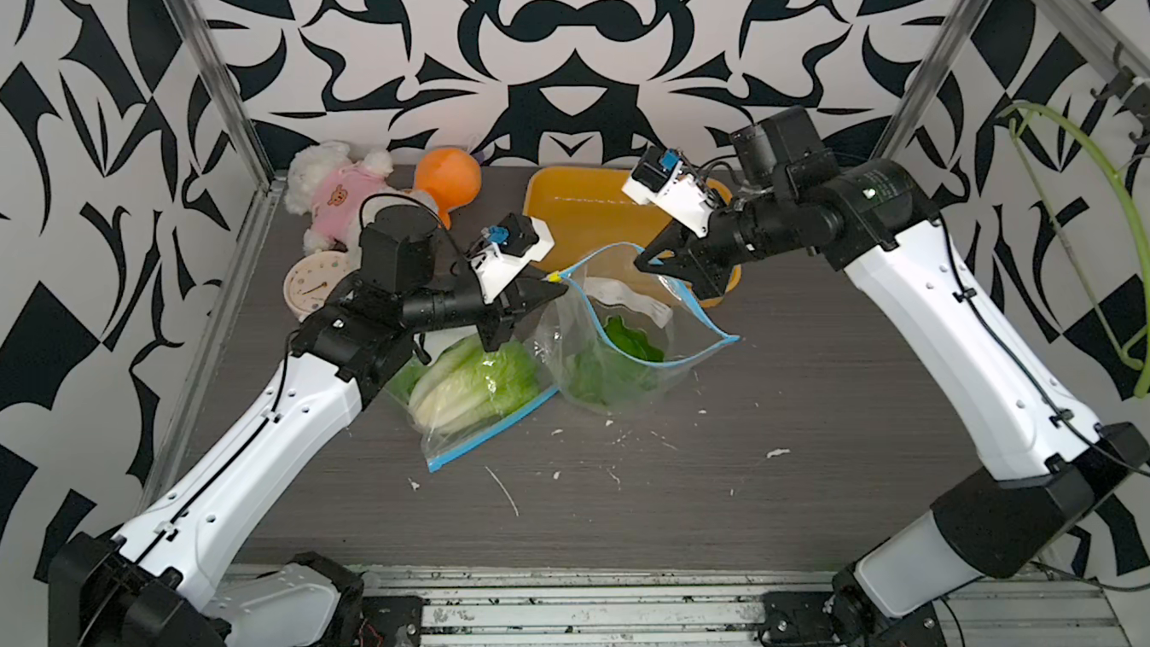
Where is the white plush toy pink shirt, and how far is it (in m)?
(330, 185), 1.086 m
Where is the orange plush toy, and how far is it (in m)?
(450, 176), 1.122 m
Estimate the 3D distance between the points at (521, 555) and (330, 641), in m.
0.25
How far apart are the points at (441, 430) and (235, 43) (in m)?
0.71
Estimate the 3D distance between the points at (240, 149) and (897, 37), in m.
1.15
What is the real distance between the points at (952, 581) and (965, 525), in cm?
10.7
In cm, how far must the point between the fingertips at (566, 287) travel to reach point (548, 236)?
10.7
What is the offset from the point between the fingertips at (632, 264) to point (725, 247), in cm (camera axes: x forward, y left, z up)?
-9.7, -7.4, 2.0
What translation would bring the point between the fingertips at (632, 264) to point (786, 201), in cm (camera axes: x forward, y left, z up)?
-15.8, -10.8, 5.9
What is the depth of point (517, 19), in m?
1.04
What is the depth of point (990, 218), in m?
0.97
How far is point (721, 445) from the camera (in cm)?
89.6
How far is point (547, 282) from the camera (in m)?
0.68
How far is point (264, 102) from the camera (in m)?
1.13
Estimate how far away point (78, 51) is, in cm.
77.3
